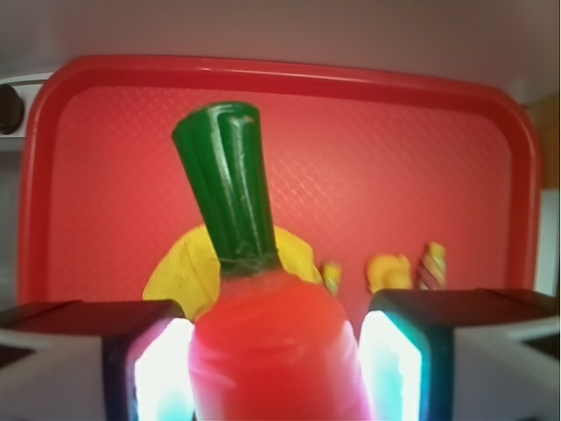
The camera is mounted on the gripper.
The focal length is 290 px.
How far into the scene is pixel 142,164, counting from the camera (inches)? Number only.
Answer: 8.7
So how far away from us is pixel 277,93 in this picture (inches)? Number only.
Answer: 8.7
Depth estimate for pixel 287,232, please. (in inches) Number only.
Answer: 8.3
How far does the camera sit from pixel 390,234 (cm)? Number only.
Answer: 22.1
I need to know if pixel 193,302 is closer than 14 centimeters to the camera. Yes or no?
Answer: No.
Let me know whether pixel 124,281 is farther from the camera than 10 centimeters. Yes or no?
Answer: Yes.
